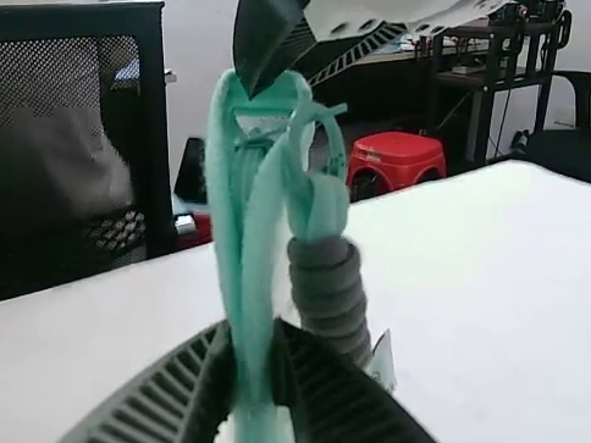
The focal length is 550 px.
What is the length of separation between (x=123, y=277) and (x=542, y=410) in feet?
1.071

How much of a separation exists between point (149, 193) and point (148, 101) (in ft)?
0.459

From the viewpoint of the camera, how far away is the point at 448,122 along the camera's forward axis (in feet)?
8.176

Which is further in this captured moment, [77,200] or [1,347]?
[77,200]

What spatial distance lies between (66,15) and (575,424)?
590 mm

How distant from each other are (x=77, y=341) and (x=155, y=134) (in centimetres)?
37.6

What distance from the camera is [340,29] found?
154 millimetres

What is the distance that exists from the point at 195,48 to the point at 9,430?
2376 mm

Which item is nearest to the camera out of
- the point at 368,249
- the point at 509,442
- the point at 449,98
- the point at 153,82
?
the point at 509,442

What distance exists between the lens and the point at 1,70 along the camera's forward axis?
587 millimetres

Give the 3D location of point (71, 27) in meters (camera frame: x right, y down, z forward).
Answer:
(-0.246, -0.214, 0.598)

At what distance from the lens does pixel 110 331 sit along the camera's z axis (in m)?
0.399

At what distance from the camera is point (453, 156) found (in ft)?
8.337

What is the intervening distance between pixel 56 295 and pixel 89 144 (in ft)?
0.974

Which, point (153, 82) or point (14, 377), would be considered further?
point (153, 82)

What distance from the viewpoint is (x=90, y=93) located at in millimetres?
653

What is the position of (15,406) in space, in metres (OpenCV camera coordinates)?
(-0.175, 0.116, 0.337)

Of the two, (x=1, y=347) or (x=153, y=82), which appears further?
(x=153, y=82)

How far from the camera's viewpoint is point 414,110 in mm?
2728

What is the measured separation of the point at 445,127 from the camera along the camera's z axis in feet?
8.218

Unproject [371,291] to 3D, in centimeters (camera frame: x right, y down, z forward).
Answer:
(5.8, 5.3, 42.2)

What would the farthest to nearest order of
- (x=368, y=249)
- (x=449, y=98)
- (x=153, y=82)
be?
(x=449, y=98)
(x=153, y=82)
(x=368, y=249)

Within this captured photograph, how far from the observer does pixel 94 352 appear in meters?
0.379
